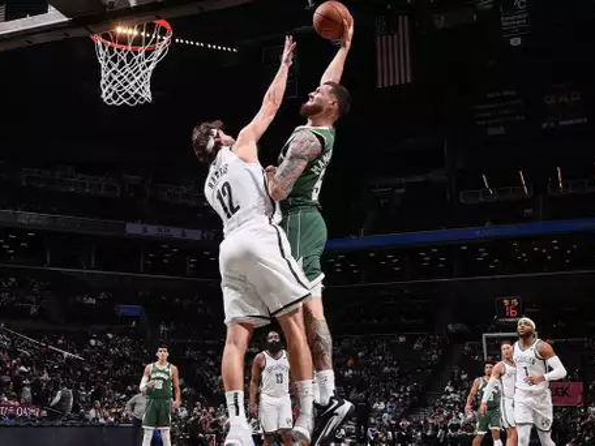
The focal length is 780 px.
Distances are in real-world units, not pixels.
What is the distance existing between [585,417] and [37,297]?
24.4m

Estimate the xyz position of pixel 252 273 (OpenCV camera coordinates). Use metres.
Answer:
(-0.30, 0.33, 5.10)

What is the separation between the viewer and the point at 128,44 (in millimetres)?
12708

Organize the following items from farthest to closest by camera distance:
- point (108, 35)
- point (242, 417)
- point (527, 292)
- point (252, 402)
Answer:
point (527, 292)
point (108, 35)
point (252, 402)
point (242, 417)

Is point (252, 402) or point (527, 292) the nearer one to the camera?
point (252, 402)

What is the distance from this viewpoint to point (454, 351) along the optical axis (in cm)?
3529

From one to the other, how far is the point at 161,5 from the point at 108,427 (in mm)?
9180

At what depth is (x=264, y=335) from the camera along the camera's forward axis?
37.7 metres

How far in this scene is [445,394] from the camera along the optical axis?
2720cm

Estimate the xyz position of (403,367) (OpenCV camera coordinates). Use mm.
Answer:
(4781, 6489, 35175)

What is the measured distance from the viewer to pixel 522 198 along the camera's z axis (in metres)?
38.2

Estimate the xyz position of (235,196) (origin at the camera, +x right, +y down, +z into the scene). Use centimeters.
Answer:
(-43, -18, 534)

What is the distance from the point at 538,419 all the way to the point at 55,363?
2157 cm

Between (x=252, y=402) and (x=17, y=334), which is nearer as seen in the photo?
(x=252, y=402)

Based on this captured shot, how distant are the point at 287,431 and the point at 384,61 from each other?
2087cm

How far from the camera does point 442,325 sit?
126 ft

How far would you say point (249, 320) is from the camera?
5.23 metres

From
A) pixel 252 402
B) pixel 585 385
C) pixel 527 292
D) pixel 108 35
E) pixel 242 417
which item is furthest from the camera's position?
pixel 527 292

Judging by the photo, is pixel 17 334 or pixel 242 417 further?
pixel 17 334

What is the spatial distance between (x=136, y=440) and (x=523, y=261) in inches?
1148

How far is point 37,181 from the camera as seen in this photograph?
1477 inches

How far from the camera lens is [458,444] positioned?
1936 centimetres

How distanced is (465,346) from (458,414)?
11.5 metres
